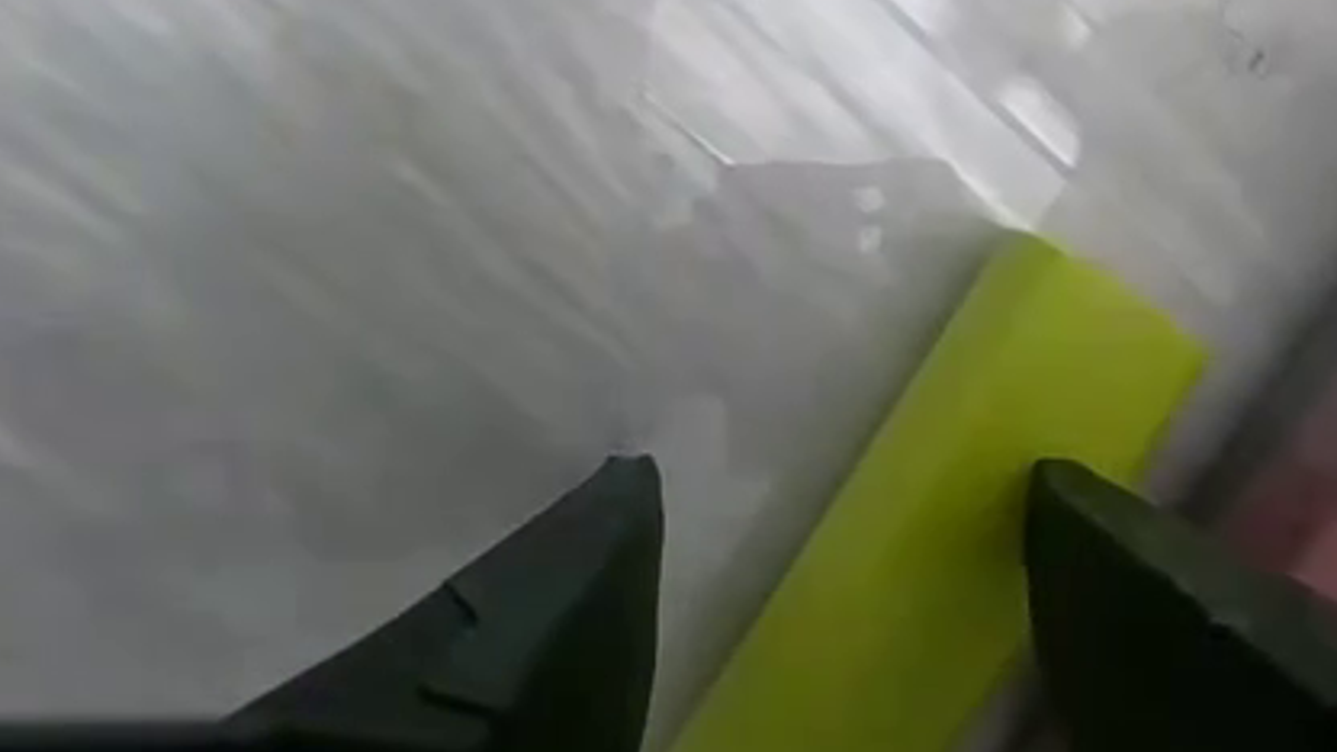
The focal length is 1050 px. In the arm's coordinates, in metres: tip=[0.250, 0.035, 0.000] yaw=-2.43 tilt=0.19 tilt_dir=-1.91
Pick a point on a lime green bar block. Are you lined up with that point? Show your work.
Lime green bar block: pixel (882, 644)
Spot straight below the gripper: (861, 501)
Offset right in the picture ≈ 0.002 m
Offset up in the picture ≈ -0.015 m
Picture right, in the arm's axes = (cos(yaw), sin(yaw)) = (cos(-2.43), sin(-2.43)) = (-0.757, -0.653)
Picture up, in the arm's axes = (-sin(yaw), cos(yaw)) = (0.653, -0.757)
Move = offset right × picture right + offset up × picture up = 0.002 × (-0.757, -0.653) + (-0.015) × (0.653, -0.757) = (-0.011, 0.010) m
Goal = tip + move = (0.250, 0.035) + (-0.011, 0.010) = (0.239, 0.045) m
Length of the move = √((-0.011)² + 0.010²) = 0.015 m
Lined up (within 0.02 m)? 0.015 < 0.02, so yes
